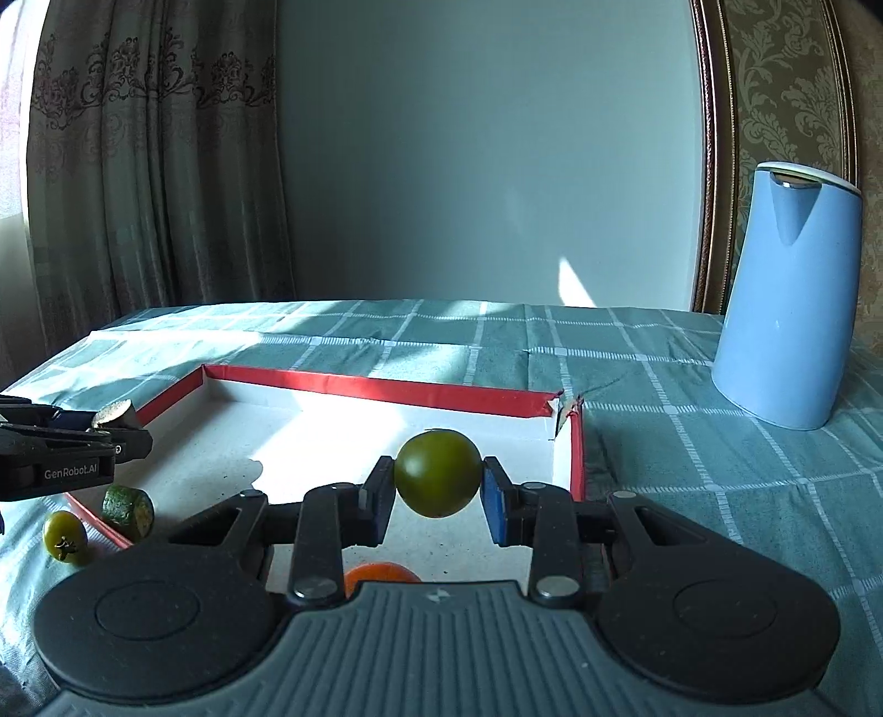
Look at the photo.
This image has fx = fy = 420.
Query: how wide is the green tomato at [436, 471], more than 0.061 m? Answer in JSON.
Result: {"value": false}
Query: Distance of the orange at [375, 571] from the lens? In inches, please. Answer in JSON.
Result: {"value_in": 6.1}
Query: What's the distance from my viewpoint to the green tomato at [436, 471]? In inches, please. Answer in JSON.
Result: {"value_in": 4.9}
